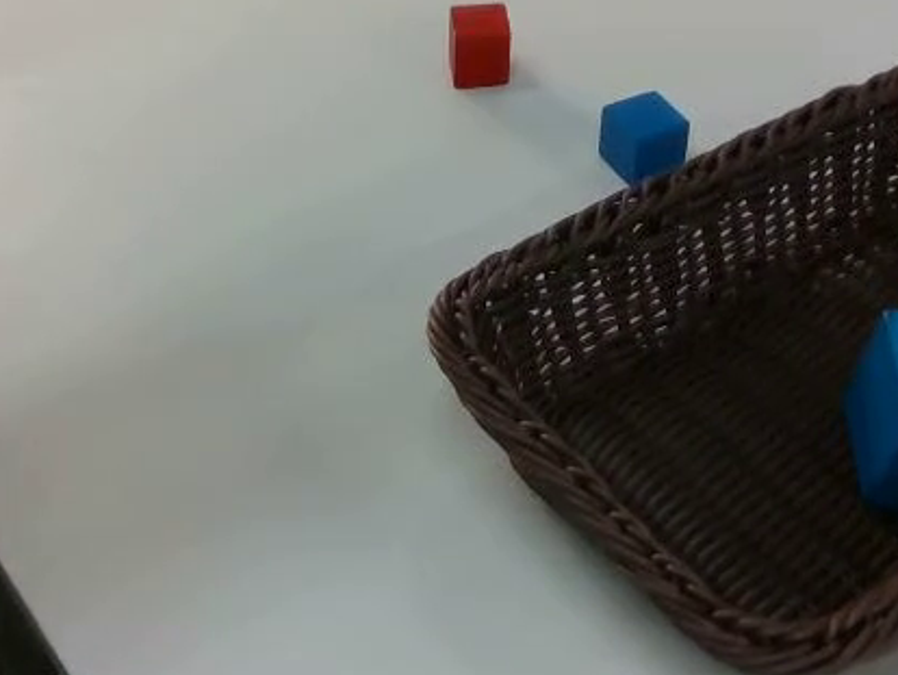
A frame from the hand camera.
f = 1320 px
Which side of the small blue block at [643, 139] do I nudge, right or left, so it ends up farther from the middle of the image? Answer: left
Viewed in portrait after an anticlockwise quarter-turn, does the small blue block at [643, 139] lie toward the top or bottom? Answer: top
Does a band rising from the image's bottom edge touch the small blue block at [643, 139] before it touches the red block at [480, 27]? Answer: yes
